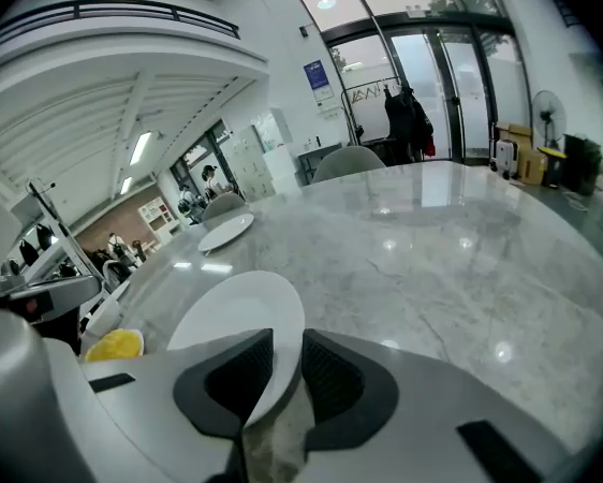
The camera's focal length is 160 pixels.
Prompt: Depth reading at the point at 174,311? Use a full sentence.
Response: Seen from the camera, the point at 174,311 lies at a depth of 7.2 inches.

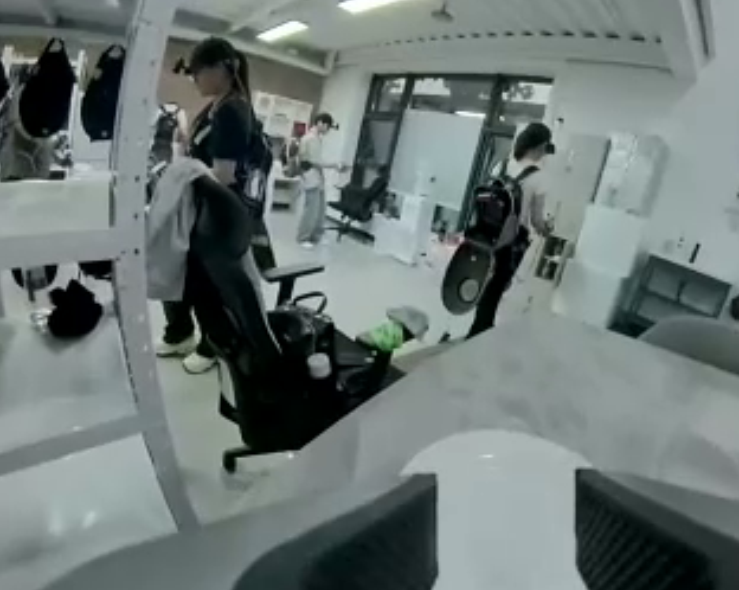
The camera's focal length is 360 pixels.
Prompt: Depth reading at the point at 598,446? Use a full sentence.
Response: Seen from the camera, the point at 598,446 lies at a depth of 9.3 inches.

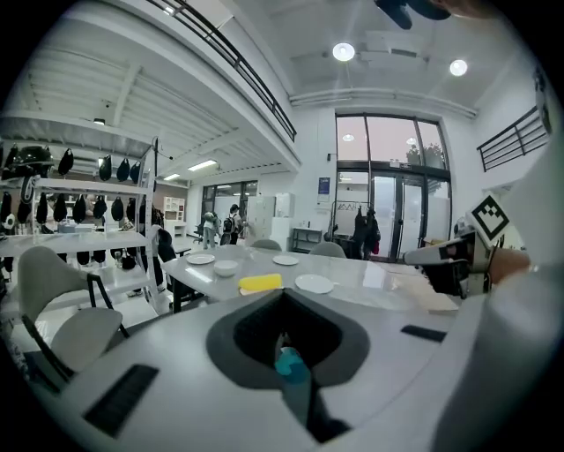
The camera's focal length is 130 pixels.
Prompt: Depth reading at the point at 181,194? Use a full sentence.
Response: Seen from the camera, the point at 181,194 lies at a depth of 186.8 inches.

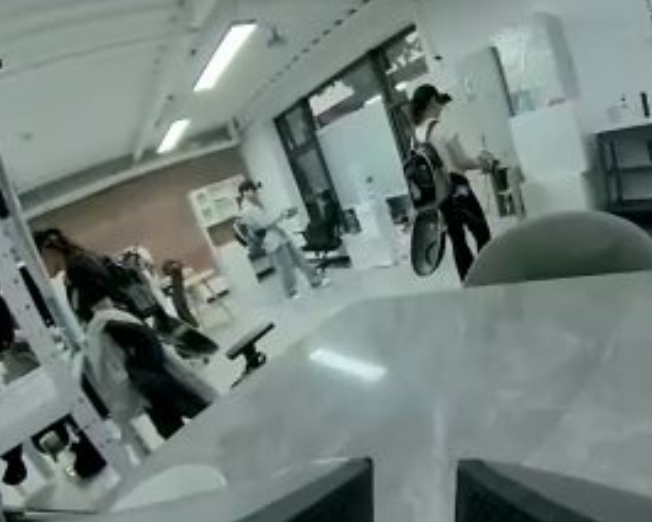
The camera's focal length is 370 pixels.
Prompt: Depth reading at the point at 316,215? Use a full sentence.
Response: Seen from the camera, the point at 316,215 lies at a depth of 189.4 inches.

